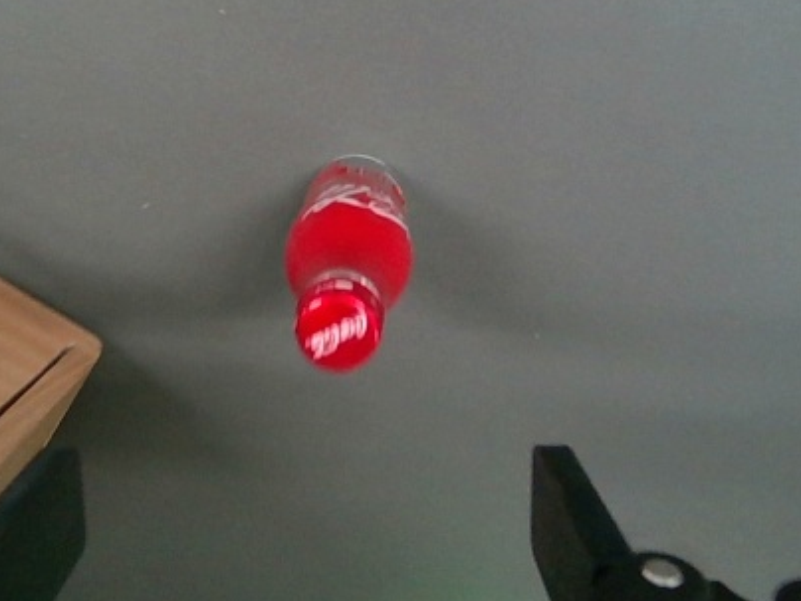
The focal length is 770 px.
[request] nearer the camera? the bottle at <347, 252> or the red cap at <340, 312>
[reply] the red cap
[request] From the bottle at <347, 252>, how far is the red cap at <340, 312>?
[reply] 4 cm
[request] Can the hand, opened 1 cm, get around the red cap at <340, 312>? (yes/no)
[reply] no
